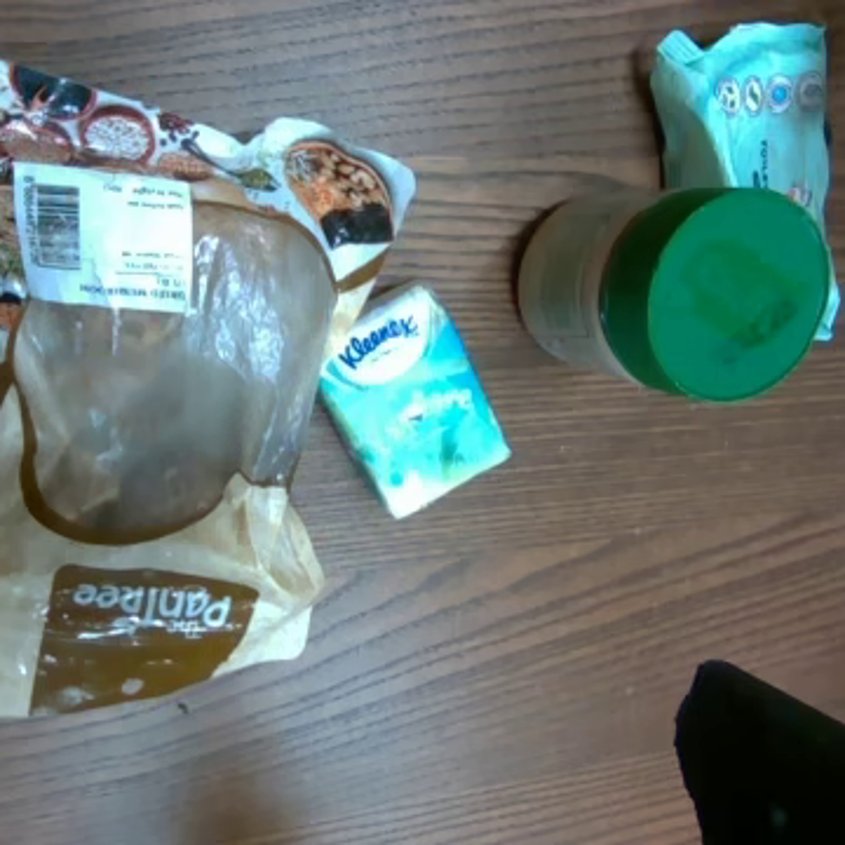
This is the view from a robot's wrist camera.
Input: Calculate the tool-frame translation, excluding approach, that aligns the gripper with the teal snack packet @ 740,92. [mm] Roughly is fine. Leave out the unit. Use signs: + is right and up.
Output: [157, 60]
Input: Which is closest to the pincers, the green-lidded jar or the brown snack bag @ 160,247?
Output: brown snack bag
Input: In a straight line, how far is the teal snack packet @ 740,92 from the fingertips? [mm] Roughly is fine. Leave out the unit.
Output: 288
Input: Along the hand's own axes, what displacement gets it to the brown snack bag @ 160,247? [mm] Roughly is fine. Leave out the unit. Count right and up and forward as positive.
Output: [-44, 21, 149]
